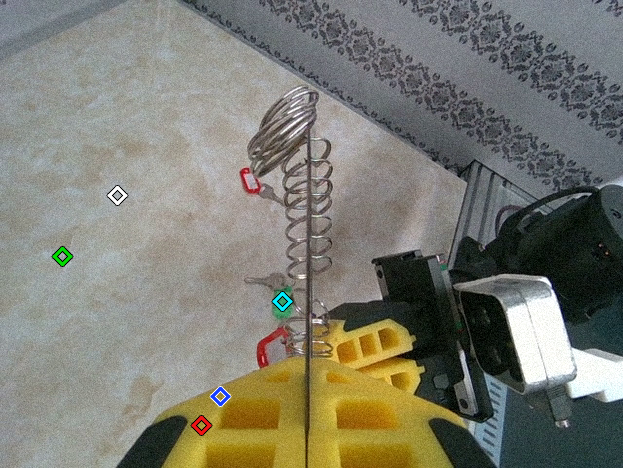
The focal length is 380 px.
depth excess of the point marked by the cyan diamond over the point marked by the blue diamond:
40.7cm
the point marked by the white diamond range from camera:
48.0cm
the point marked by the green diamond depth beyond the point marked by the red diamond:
36.0cm
